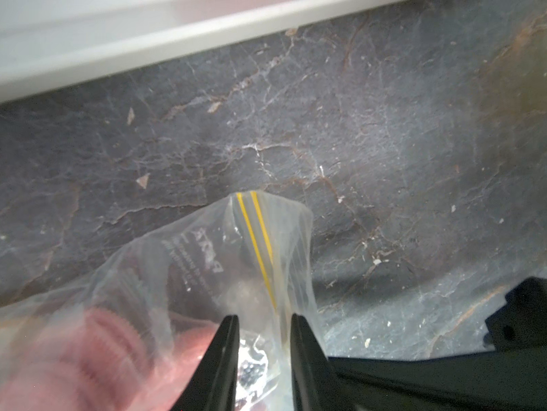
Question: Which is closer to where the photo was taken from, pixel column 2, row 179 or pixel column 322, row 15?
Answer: pixel column 2, row 179

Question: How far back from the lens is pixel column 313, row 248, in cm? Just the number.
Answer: 12.9

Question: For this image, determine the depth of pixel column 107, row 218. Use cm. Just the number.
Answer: 9.2

